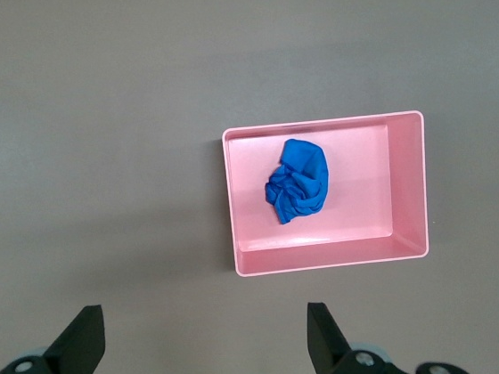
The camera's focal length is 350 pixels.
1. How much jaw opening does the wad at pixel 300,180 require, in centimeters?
My estimate is 9.9 cm.
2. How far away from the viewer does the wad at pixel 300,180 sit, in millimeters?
Its depth is about 586 mm.
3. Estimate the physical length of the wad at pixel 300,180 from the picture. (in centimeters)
I'd say 15.1 cm.
